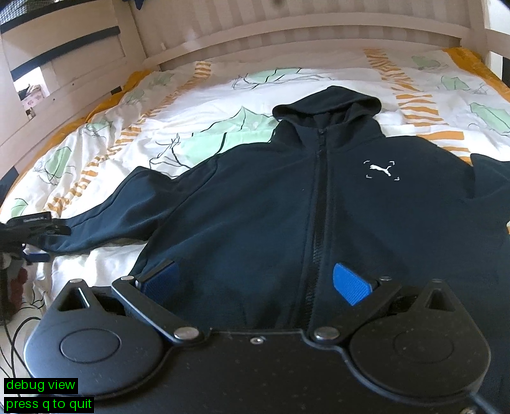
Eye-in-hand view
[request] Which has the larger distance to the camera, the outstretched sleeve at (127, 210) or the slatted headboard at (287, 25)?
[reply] the slatted headboard
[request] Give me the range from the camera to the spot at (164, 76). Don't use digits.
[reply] one thousand forty-nine millimetres
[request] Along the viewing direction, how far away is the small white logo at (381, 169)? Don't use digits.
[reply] two hundred eighty millimetres
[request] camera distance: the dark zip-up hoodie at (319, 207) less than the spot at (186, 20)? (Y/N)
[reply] Y
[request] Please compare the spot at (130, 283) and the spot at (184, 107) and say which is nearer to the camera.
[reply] the spot at (130, 283)
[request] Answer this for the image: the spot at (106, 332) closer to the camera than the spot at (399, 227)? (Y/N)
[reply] Y
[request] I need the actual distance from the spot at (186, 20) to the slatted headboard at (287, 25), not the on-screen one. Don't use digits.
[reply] five hundred fifty-nine millimetres
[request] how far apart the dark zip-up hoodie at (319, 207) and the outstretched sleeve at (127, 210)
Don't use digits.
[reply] two hundred fifty-seven millimetres
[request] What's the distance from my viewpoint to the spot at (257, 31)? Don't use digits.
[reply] nine hundred fifteen millimetres
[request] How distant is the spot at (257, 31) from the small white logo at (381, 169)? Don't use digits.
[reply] one thousand forty millimetres
